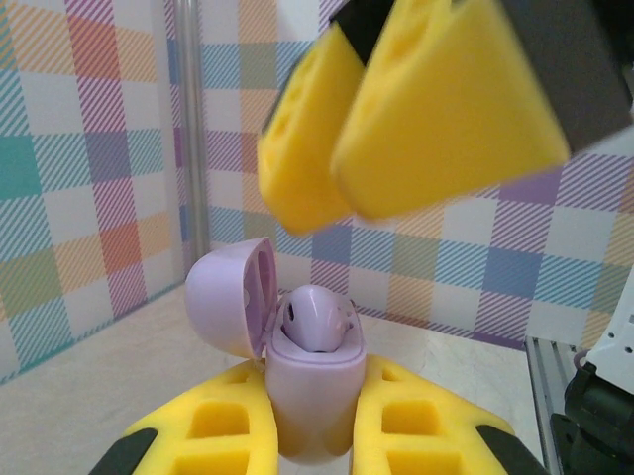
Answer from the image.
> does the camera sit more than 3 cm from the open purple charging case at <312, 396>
yes
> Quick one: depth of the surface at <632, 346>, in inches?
13.9 in
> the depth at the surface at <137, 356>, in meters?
0.627 m
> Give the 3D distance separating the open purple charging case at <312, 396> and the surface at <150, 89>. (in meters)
0.835 m
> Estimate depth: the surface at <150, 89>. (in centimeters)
76.8 cm
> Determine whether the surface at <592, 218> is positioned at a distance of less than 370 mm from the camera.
no
